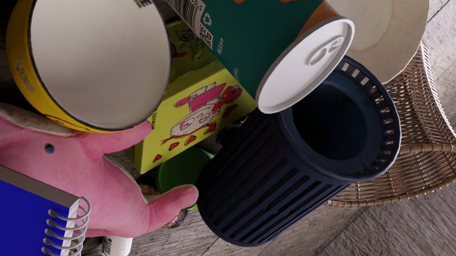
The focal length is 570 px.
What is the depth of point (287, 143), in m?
0.566
